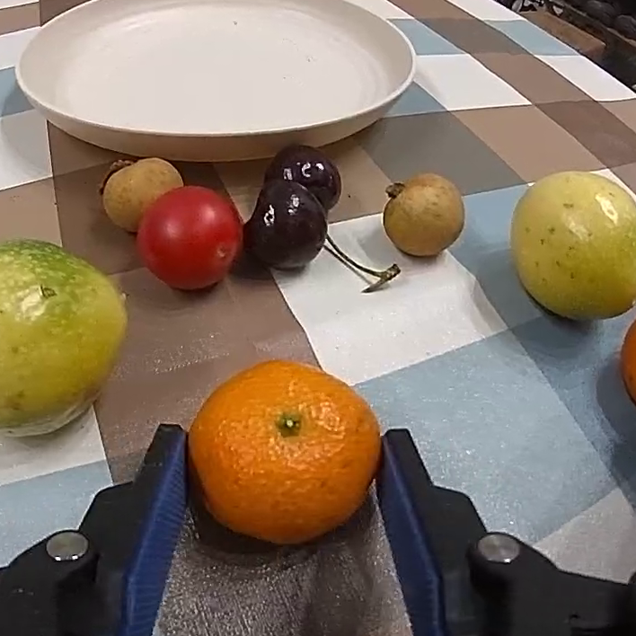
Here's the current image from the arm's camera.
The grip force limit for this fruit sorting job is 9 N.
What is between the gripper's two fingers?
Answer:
An orange citrus fruit, like a mandarin, is between the gripper's fingers.
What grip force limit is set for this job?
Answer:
The grip force limit is 9 N.
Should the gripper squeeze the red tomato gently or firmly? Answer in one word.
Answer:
Gently
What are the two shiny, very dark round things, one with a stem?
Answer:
They are dark cherries.
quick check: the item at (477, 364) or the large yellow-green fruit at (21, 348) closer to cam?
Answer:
That would be the large yellow-green fruit.
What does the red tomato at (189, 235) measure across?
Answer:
Probably around 3.0 cm.
